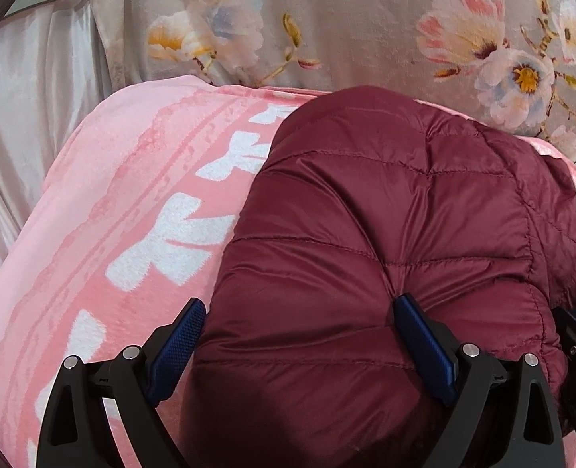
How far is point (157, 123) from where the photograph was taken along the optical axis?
0.31 m

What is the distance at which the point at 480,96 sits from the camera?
32.2 cm

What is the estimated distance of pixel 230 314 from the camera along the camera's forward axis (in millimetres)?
95

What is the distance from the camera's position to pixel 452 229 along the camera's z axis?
106mm

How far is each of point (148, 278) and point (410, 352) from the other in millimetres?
181

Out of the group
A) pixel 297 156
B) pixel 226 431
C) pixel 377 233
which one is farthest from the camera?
pixel 297 156

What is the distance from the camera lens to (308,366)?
0.08 m

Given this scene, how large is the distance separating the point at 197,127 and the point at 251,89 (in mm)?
191

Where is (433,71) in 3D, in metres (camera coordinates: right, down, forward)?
(0.261, -0.297, 0.320)

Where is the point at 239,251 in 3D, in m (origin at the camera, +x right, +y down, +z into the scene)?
(-0.022, 0.008, 0.112)

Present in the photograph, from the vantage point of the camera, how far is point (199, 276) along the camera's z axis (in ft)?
0.56

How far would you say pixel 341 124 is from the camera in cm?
14.7

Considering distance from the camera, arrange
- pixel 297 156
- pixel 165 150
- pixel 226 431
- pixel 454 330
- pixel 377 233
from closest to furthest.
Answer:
pixel 226 431, pixel 454 330, pixel 377 233, pixel 297 156, pixel 165 150

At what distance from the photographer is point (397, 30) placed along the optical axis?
27.5 centimetres

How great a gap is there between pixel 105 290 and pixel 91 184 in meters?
0.21

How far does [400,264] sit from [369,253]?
18 mm

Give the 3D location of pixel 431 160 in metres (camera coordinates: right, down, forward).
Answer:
(0.087, -0.045, 0.129)

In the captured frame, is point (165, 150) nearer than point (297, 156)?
No

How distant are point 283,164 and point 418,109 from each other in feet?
0.41

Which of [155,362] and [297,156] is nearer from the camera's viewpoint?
[155,362]

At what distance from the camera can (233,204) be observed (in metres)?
0.23

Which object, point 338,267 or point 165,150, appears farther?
point 165,150

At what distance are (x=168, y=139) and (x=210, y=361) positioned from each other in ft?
1.05
